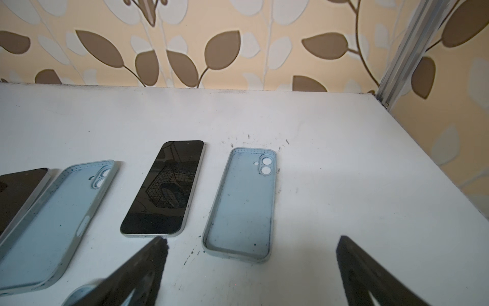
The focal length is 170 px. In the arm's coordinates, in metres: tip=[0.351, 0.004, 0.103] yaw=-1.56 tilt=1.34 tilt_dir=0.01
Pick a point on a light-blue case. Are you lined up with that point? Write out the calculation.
Light-blue case: at (236, 236)
Going straight down, the gripper lands at: (247, 293)
Gap right in the picture ≈ -0.012 m
Gap up in the picture ≈ 0.046 m
Picture right, in the arm's axes = (cos(yaw), sin(yaw)) = (cos(-1.56), sin(-1.56)) = (0.011, -1.000)
Picture up, in the arm's axes = (-sin(yaw), cos(yaw)) = (1.000, 0.011)
Move = gap right × picture right + gap up × picture up = -0.012 × (0.011, -1.000) + 0.046 × (1.000, 0.011) = (0.046, 0.013) m
Target = tip + move = (0.351, 0.004) + (0.046, 0.013) = (0.397, 0.017) m
Distance to move = √(0.046² + 0.013²) = 0.048 m
Lined up (within 0.02 m)? 0.048 ≥ 0.02, so no
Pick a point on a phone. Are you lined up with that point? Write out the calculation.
Phone: at (158, 211)
Going straight down, the gripper lands at: (247, 293)
Gap right in the picture ≈ -0.107 m
Gap up in the picture ≈ 0.074 m
Picture right, in the arm's axes = (cos(yaw), sin(yaw)) = (cos(-1.56), sin(-1.56)) = (0.011, -1.000)
Picture up, in the arm's axes = (-sin(yaw), cos(yaw)) = (1.000, 0.011)
Move = gap right × picture right + gap up × picture up = -0.107 × (0.011, -1.000) + 0.074 × (1.000, 0.011) = (0.073, 0.108) m
Target = tip + move = (0.351, 0.004) + (0.073, 0.108) = (0.424, 0.112) m
Distance to move = √(0.073² + 0.108²) = 0.130 m
Lined up (within 0.02 m)? 0.130 ≥ 0.02, so no
